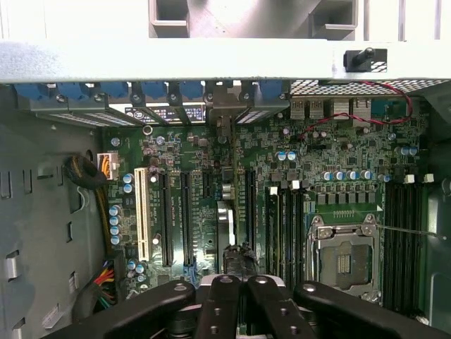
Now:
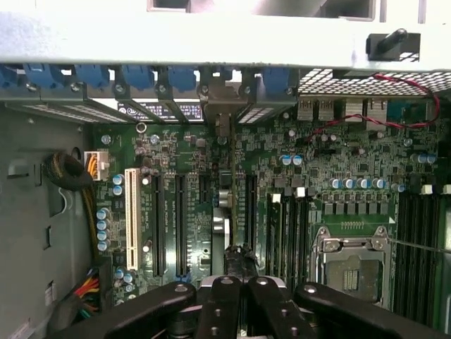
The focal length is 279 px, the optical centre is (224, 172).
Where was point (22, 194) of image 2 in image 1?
[48, 193]
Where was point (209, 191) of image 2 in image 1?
[212, 187]
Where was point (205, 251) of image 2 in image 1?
[209, 241]
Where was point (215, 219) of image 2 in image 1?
[219, 210]
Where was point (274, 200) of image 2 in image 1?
[271, 193]
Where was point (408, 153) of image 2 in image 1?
[392, 146]
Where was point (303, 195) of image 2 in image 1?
[298, 187]
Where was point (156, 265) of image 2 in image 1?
[165, 256]
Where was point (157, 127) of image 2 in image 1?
[162, 129]
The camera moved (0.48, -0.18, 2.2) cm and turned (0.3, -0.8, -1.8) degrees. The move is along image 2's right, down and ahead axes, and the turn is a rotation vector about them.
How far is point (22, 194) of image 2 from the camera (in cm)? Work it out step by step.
In image 1: (48, 193)
Lens distortion: small
With the camera's turn undone = (48, 193) rotated by (-0.3, 0.8, 1.8) degrees = (53, 189)
Parallax in x = 53 − 22 = 31 px
Pixels from centre = 53 − 224 = -171 px
Depth = (focal length × move right − pixels from centre × move ahead) ÷ parallax = (279 × 0.48 − (-171) × 2.2) ÷ 31 = (133.92 − (-376.2)) ÷ 31 = 510.12 ÷ 31 = 16.5 cm
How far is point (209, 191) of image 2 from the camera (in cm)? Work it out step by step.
In image 1: (212, 187)
Lens distortion: small
With the camera's turn undone = (212, 187) rotated by (-0.3, 0.8, 1.8) degrees = (215, 188)
Parallax in x = 215 − 209 = 6 px, too small to triangulate
Depth by eye ≈ 24.4 cm
